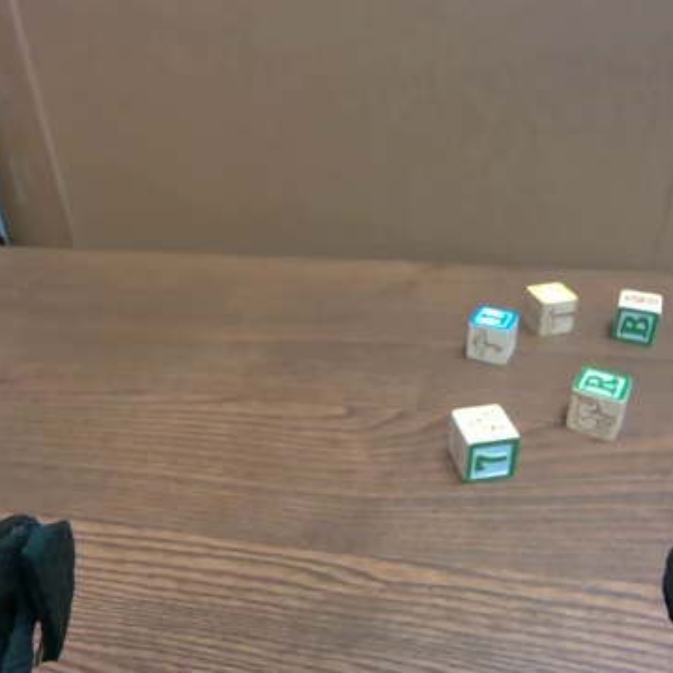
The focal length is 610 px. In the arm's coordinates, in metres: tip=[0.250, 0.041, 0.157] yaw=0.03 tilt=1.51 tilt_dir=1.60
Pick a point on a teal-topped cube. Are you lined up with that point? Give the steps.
Teal-topped cube: at (638, 307)
Spot straight below the gripper: below the image
Gap right in the image ~ 0.222 m
Gap up in the image ~ 0.344 m
Image right, in the arm's axes = (cos(yaw), sin(yaw)) = (cos(0.03), sin(0.03)) = (1.000, 0.030)
Image up, in the arm's axes = (-sin(yaw), cos(yaw)) = (-0.030, 1.000)
Move = gap right * image right + gap up * image up = 0.222 * (1.000, 0.030) + 0.344 * (-0.030, 1.000) = (0.212, 0.351) m
Target = tip + move = (0.250, 0.041) + (0.212, 0.351) = (0.462, 0.392) m
Length of the move = sqrt(0.212**2 + 0.351**2) = 0.410 m
Lined up (within 0.02 m)? 0.410 >= 0.02, so no
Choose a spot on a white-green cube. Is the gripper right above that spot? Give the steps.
White-green cube: at (485, 440)
Spot straight below the gripper: below the image
Gap right in the image ~ 0.076 m
Gap up in the image ~ 0.195 m
Image right, in the arm's axes = (cos(yaw), sin(yaw)) = (cos(0.03), sin(0.03)) = (1.000, 0.030)
Image up, in the arm's axes = (-sin(yaw), cos(yaw)) = (-0.030, 1.000)
Move = gap right * image right + gap up * image up = 0.076 * (1.000, 0.030) + 0.195 * (-0.030, 1.000) = (0.070, 0.197) m
Target = tip + move = (0.250, 0.041) + (0.070, 0.197) = (0.320, 0.238) m
Length of the move = sqrt(0.070**2 + 0.197**2) = 0.209 m
Lined up (within 0.02 m)? 0.209 >= 0.02, so no
